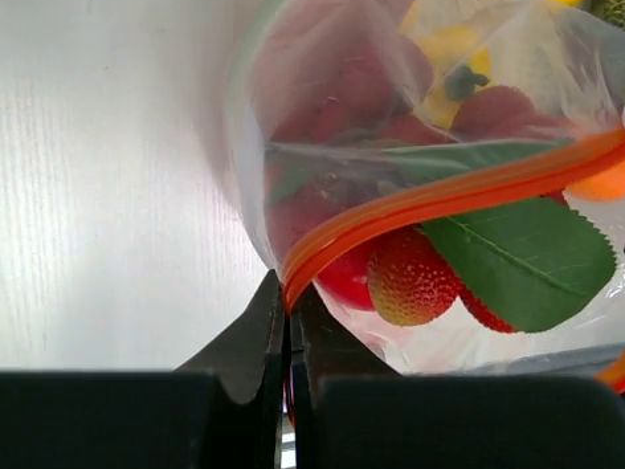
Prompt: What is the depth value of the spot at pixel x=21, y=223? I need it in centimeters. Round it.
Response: 35 centimeters.

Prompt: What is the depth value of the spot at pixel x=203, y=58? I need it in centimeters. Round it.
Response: 35 centimeters.

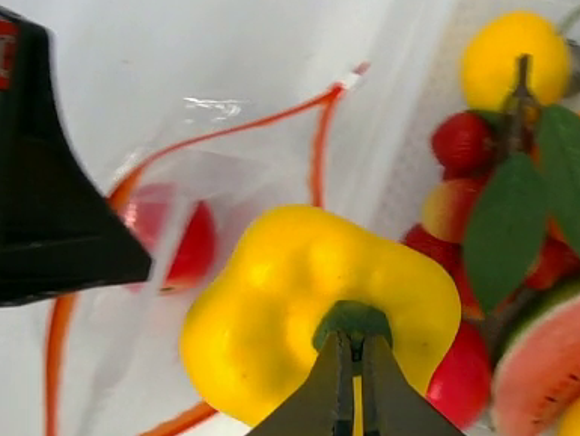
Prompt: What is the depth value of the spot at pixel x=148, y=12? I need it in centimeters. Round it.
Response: 54 centimeters.

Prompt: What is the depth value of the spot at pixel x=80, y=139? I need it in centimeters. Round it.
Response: 53 centimeters.

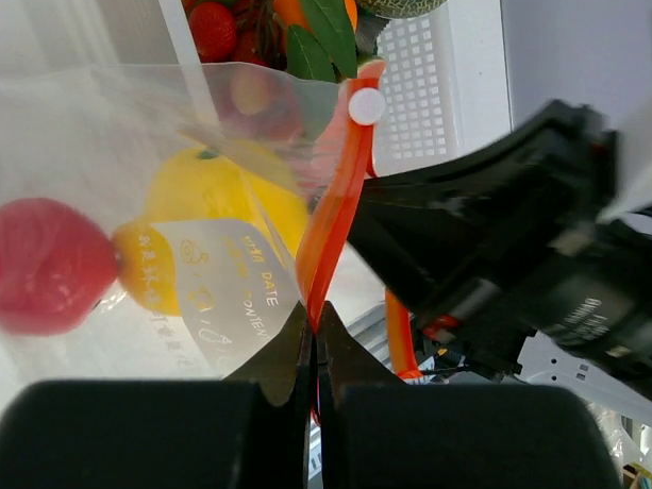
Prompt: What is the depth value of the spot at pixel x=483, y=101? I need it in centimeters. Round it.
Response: 61 centimeters.

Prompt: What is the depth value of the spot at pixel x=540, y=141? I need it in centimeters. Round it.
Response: 16 centimeters.

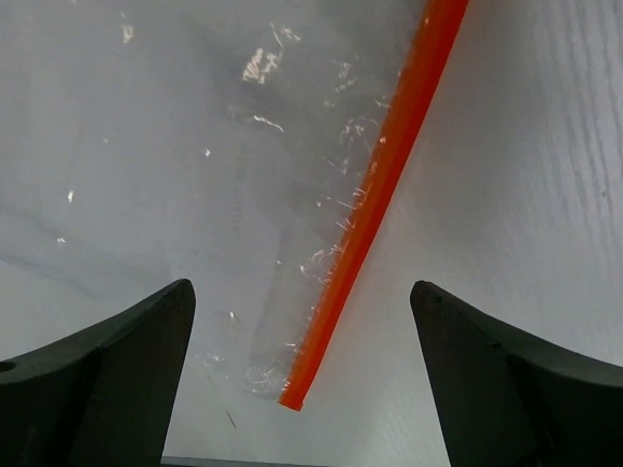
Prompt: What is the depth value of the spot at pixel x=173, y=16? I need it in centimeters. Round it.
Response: 18 centimeters.

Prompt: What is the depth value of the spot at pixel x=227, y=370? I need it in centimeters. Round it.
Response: 27 centimeters.

